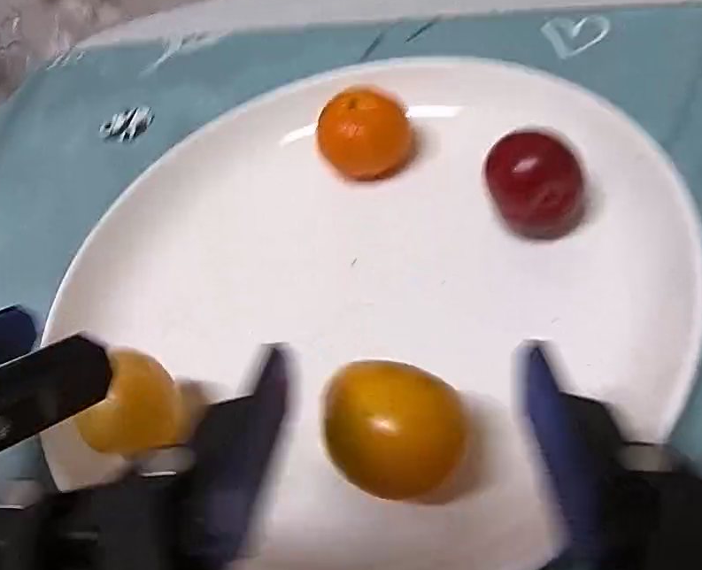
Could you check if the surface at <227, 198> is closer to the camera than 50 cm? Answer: yep
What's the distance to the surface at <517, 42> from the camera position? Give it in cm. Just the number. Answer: 30.4
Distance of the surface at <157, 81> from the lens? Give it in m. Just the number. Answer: 0.429
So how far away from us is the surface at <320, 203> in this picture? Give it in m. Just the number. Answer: 0.257
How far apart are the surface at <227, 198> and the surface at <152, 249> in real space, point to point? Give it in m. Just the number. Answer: 0.047
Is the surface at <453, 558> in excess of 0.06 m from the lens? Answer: yep
